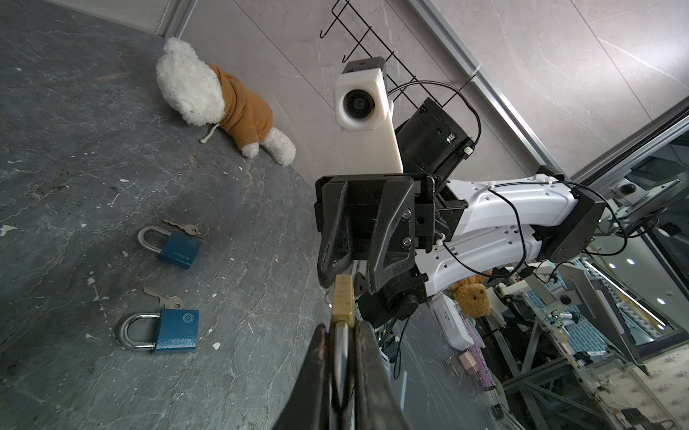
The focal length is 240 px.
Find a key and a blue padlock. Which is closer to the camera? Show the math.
Key: pixel (173, 302), depth ≈ 26.1 cm
Blue padlock: pixel (180, 248), depth ≈ 28.9 cm
Compare the depths: 26.1 < 28.9
Closer to the camera: key
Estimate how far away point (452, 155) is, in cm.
25.6
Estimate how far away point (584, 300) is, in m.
0.618
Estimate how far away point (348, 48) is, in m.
0.605
